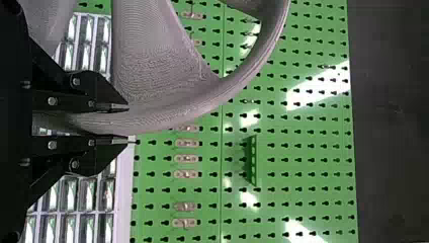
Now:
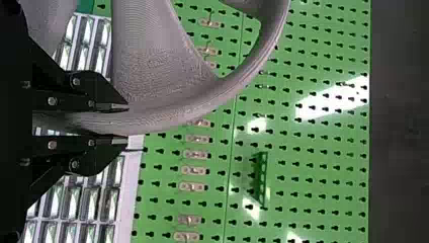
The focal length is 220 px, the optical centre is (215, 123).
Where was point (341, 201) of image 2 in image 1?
[330, 178]
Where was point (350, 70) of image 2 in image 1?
[330, 52]
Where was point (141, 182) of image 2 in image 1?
[136, 174]
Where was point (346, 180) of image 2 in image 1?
[333, 157]
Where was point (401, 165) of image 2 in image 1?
[384, 140]
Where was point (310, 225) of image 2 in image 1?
[302, 202]
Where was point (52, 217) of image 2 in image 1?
[51, 210]
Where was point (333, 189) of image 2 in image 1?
[321, 167]
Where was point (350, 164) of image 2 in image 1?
[336, 142]
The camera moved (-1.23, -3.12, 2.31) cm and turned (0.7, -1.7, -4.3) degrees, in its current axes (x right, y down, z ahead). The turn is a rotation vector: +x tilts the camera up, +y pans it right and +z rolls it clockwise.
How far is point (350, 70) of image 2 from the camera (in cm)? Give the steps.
Same point in image 1: (330, 52)
Lens distortion: small
With the camera's turn undone = (330, 52) rotated by (-0.7, 1.7, 4.3) degrees = (343, 63)
Shift in x = 343 - 350 = -7 px, too small to triangulate
Estimated depth: about 79.6 cm
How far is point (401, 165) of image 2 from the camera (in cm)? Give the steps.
Same point in image 1: (384, 140)
Lens distortion: small
With the camera's turn undone = (384, 140) rotated by (-0.7, 1.7, 4.3) degrees = (393, 156)
Shift in y = 156 - 165 = -9 px, too small to triangulate
Estimated depth: about 85.4 cm
